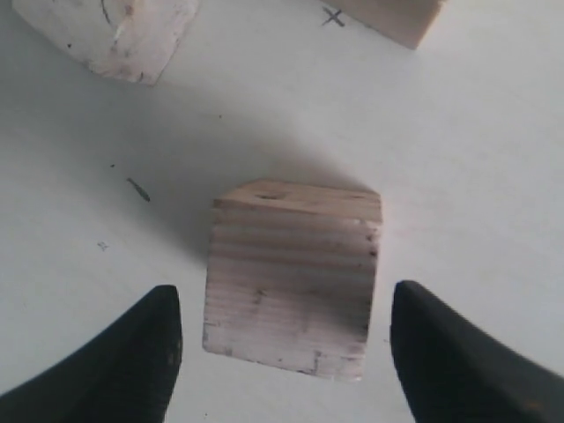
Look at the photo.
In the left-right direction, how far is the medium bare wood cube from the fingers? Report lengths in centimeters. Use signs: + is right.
0.2
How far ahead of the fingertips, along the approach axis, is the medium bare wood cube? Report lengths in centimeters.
1.0
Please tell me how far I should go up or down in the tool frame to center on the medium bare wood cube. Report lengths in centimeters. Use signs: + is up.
0.5
